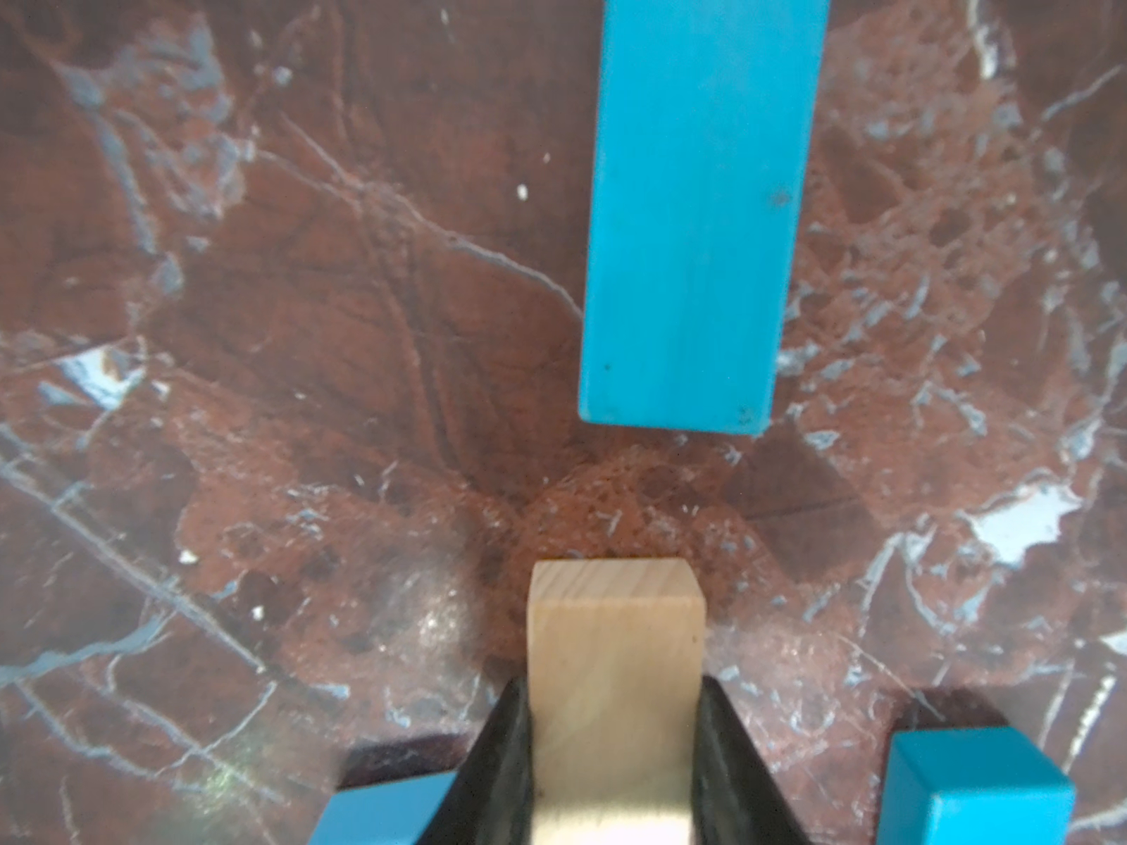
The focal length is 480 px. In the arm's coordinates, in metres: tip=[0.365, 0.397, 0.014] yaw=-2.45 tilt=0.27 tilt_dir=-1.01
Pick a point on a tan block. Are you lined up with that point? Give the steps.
Tan block: at (616, 644)
Going straight down, the gripper lands at: (614, 693)
Gap right in the picture ~ 0.000 m
Gap up in the picture ~ 0.018 m
Picture right, in the arm's axes = (cos(yaw), sin(yaw)) = (cos(-2.45), sin(-2.45)) = (-0.770, -0.638)
Picture up, in the arm's axes = (-sin(yaw), cos(yaw)) = (0.638, -0.770)
Move = gap right * picture right + gap up * picture up = 0.000 * (-0.770, -0.638) + 0.018 * (0.638, -0.770) = (0.011, -0.014) m
New position = tip + move = (0.365, 0.397) + (0.011, -0.014) = (0.376, 0.383) m
Distance to move = sqrt(0.011**2 + (-0.014)**2) = 0.018 m
Lined up (within 0.02 m)? 0.018 < 0.02, so yes
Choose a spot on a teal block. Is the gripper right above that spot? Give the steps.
Teal block: at (696, 218)
Going straight down, the gripper lands at: (614, 693)
Gap right in the picture ~ 0.010 m
Gap up in the picture ~ 0.081 m
Picture right, in the arm's axes = (cos(yaw), sin(yaw)) = (cos(-2.45), sin(-2.45)) = (-0.770, -0.638)
Picture up, in the arm's axes = (-sin(yaw), cos(yaw)) = (0.638, -0.770)
Move = gap right * picture right + gap up * picture up = 0.010 * (-0.770, -0.638) + 0.081 * (0.638, -0.770) = (0.044, -0.069) m
New position = tip + move = (0.365, 0.397) + (0.044, -0.069) = (0.409, 0.328) m
Distance to move = sqrt(0.044**2 + (-0.069)**2) = 0.082 m
Lined up (within 0.02 m)? 0.082 >= 0.02, so no
